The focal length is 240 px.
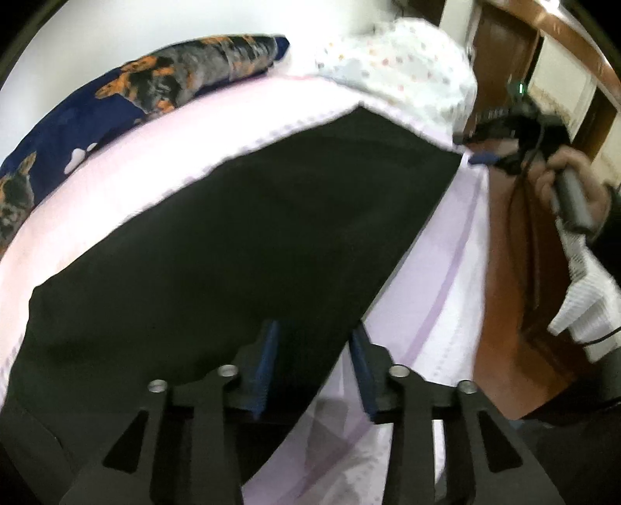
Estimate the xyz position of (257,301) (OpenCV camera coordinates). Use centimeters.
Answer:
(-3.2, 2.3, 14.0)

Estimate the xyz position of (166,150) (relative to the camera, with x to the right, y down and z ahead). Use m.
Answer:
(-0.190, -0.149, 0.248)

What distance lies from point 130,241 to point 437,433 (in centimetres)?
26.5

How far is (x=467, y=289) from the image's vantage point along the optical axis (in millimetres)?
170

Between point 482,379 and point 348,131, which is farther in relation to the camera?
point 348,131

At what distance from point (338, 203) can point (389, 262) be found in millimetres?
68

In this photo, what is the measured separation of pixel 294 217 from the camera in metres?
0.182

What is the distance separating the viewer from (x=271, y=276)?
0.151 meters

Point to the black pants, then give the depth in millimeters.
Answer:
[240,240], 164 millimeters

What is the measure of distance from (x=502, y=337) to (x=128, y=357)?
0.277 meters

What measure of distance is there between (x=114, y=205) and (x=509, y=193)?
0.557 m

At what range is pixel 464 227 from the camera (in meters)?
0.213

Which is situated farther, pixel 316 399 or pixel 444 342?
pixel 444 342

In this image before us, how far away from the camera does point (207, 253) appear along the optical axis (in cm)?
15.5

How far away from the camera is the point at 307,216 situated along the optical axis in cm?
18.4

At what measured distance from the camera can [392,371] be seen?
75 mm

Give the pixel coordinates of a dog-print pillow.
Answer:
[128, 97]

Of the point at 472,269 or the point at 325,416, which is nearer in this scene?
the point at 325,416

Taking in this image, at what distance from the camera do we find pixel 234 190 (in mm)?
193
